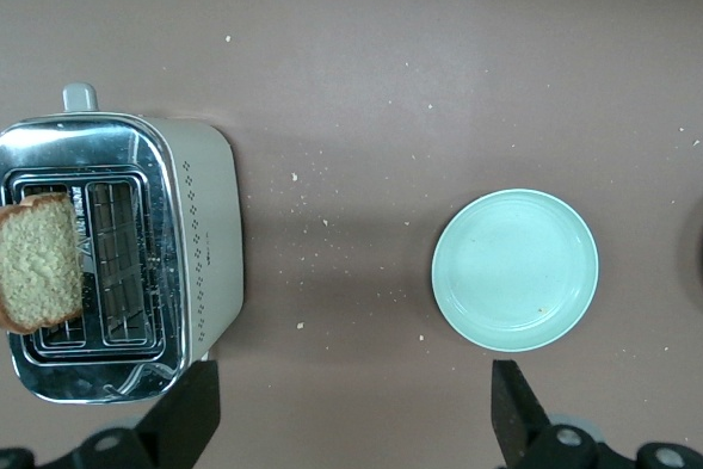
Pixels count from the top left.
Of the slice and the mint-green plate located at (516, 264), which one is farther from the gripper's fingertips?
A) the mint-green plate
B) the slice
A
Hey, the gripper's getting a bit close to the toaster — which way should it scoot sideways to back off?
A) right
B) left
A
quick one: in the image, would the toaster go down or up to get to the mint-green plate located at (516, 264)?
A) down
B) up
A
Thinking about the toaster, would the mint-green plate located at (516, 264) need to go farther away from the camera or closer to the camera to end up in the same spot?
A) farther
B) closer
B
